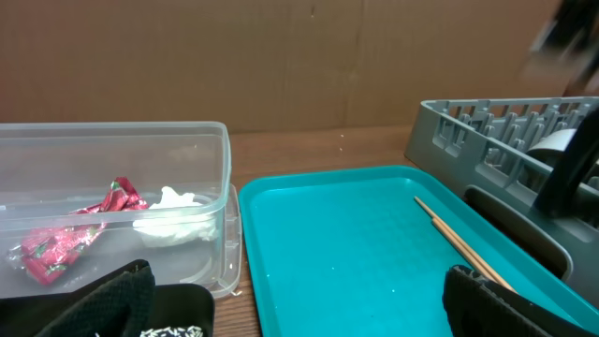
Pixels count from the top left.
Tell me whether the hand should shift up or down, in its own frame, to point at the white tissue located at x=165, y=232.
down
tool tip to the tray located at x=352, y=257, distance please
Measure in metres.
0.257 m
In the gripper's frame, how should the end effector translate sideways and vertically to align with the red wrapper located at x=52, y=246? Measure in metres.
left: 0.213 m; down: 0.102 m
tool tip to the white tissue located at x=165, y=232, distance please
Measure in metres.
0.179 m
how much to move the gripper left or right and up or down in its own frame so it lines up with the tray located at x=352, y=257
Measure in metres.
right: 0.058 m; down: 0.164 m
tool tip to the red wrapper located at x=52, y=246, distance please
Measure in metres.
0.271 m
